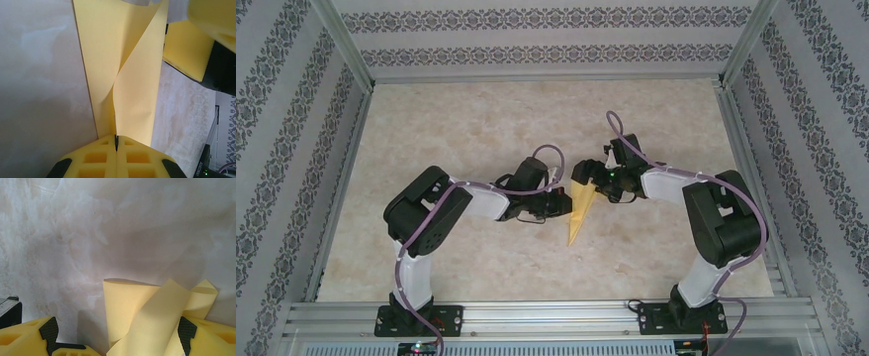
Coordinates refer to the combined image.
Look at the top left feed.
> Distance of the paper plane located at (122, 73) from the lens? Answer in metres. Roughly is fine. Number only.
0.10
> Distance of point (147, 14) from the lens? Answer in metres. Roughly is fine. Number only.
0.10
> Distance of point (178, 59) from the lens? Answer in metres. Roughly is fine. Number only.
0.12
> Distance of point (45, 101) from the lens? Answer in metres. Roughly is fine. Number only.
0.06
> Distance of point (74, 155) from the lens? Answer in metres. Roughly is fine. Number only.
0.07
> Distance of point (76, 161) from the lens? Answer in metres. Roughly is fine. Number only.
0.06
